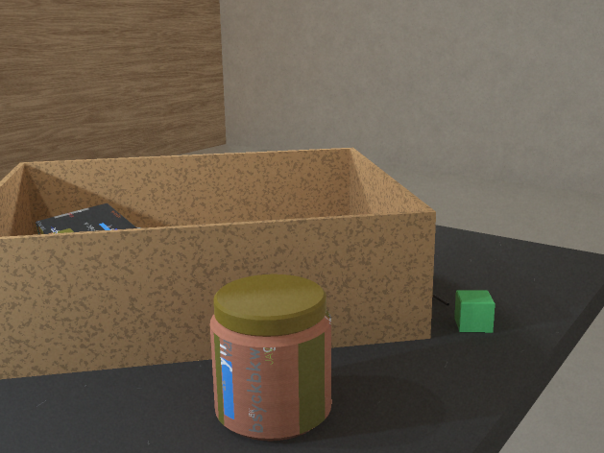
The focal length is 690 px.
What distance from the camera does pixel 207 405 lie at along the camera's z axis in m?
0.527

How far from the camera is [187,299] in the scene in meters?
0.577

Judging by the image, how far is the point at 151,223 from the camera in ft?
2.799

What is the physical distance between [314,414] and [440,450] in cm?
8.9

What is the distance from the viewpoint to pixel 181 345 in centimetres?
58.8

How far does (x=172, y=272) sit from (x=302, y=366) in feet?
0.519

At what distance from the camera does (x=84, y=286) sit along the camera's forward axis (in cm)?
55.9

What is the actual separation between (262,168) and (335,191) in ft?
0.324

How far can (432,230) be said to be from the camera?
0.596m

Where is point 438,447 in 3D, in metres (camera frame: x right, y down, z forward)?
(0.093, 0.151, 0.471)

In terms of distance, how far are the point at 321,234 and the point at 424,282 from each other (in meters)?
0.106

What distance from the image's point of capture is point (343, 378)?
1.843 ft

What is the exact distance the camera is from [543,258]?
82.3cm

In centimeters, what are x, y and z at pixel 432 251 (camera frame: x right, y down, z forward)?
(11.4, 2.2, 60.2)

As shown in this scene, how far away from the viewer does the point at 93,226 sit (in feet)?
2.094

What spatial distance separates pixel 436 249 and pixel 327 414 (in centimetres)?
40.5

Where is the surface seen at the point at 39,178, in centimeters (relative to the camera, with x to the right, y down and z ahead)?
(-30.8, -5.6, 81.5)

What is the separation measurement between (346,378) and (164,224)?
0.381 meters
